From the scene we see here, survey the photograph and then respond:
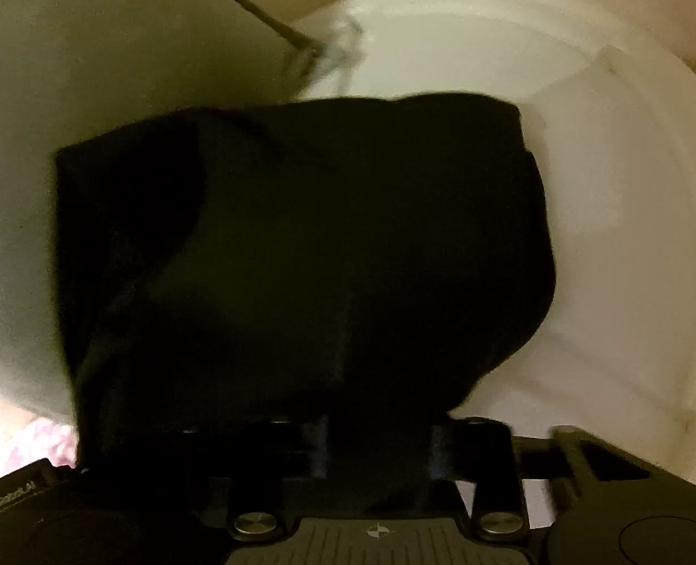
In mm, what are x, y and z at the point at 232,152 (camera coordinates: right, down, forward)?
(-63, -70, 211)

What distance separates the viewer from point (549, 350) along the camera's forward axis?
152 millimetres

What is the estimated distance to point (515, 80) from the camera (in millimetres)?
194

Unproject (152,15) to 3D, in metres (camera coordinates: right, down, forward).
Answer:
(-0.117, -0.155, 0.186)

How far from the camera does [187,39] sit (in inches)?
8.22

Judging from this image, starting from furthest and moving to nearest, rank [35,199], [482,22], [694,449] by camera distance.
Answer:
[482,22]
[35,199]
[694,449]

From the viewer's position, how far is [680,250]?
5.32 inches

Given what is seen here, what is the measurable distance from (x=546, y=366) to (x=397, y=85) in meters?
0.18

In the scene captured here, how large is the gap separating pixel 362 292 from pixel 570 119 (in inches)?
5.27

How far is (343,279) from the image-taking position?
0.17 m

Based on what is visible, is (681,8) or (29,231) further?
(29,231)

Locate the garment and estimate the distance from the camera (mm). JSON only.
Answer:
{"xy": [312, 263], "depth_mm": 183}

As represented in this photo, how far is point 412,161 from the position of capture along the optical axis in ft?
0.60

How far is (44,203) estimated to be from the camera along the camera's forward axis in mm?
191

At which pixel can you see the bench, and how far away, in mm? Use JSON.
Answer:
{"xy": [658, 252], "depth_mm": 140}

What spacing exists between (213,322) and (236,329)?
14mm

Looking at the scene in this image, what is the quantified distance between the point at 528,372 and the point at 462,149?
0.10 meters

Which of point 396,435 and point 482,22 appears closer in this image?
point 396,435

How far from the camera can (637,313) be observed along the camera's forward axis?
0.14m
